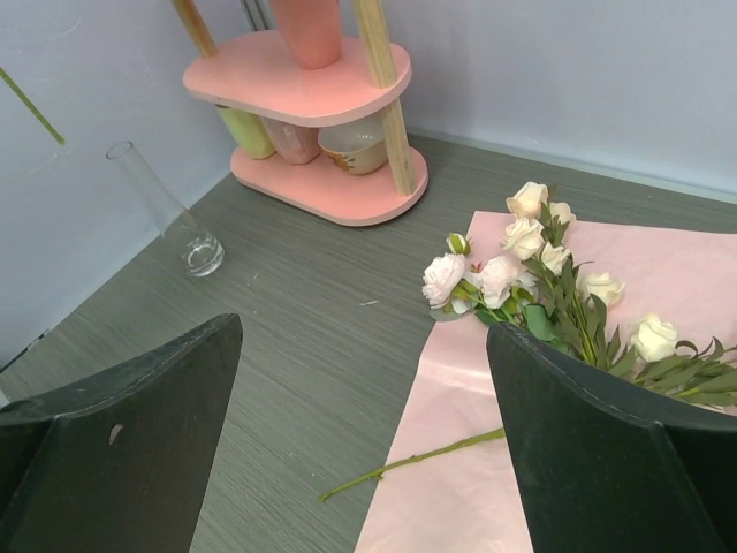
Could you estimate how far the loose roses at <541, 265> is from the camera? -> 0.460 metres
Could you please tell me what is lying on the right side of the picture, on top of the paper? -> White and pale pink flowers
Depth-wise, the surface at <489, 236> or the surface at <249, 205>: which comes first? -> The surface at <489, 236>
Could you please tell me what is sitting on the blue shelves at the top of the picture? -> The shelves are pink, not blue; they hold a bowl and other containers
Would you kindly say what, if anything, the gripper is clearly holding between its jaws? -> Nothing; the jaws are open
